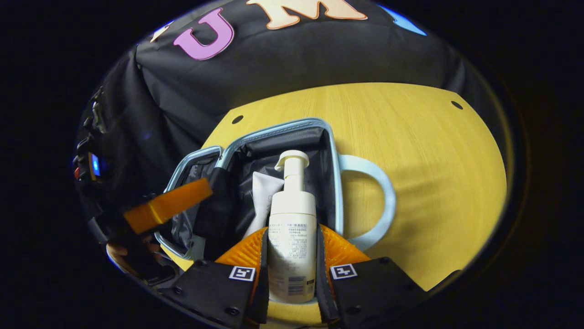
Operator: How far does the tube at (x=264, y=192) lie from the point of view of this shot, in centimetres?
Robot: ~26.6cm
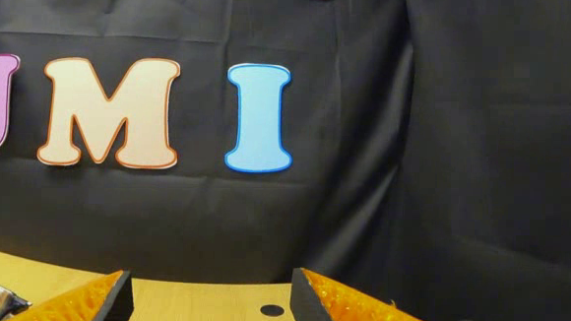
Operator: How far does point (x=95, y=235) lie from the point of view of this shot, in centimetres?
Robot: ~70.8cm
